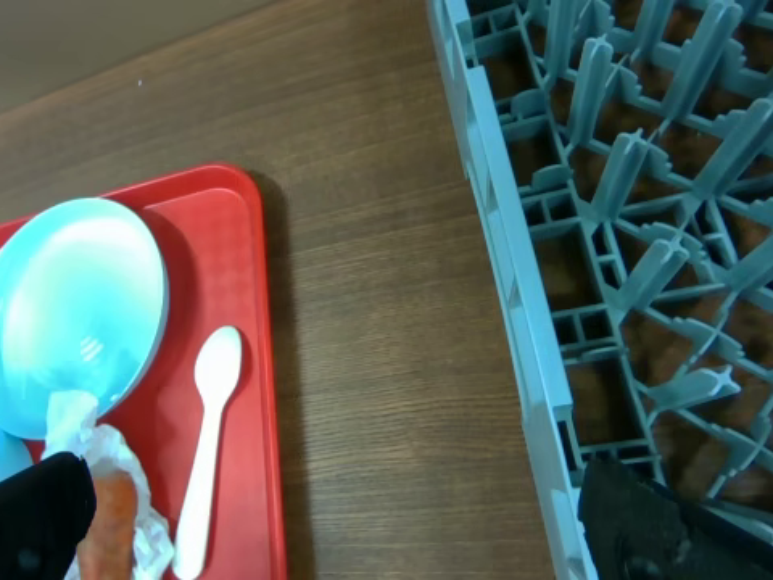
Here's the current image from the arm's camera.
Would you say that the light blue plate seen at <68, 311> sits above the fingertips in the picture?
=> Yes.
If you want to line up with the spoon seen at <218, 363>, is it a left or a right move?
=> Left.
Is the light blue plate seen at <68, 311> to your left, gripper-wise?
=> Yes.
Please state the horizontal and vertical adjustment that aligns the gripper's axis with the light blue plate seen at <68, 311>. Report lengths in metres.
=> Left: 0.209 metres and down: 0.115 metres.
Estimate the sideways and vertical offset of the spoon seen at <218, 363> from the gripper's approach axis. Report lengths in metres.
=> Left: 0.077 metres and down: 0.118 metres.
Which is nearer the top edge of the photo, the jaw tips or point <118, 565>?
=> The jaw tips.
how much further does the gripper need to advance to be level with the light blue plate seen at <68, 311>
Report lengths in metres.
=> 0.290 metres.
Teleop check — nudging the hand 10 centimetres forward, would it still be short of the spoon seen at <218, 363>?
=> Yes.
